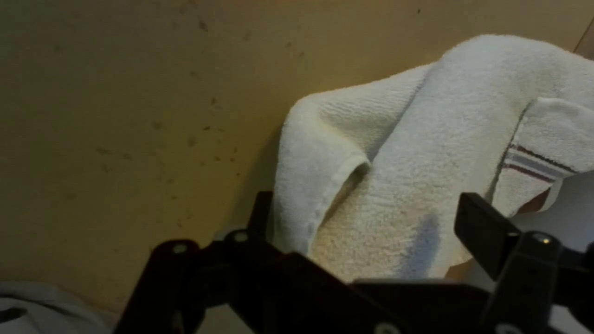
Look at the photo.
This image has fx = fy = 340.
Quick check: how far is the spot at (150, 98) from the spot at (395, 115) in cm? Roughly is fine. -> 12
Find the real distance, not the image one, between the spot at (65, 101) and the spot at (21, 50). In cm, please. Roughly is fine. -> 2
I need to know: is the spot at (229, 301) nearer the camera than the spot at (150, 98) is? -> yes
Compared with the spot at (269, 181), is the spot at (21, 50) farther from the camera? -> no
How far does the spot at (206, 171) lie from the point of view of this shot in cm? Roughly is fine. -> 19
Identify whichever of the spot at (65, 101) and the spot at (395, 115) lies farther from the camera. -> spot at (395, 115)
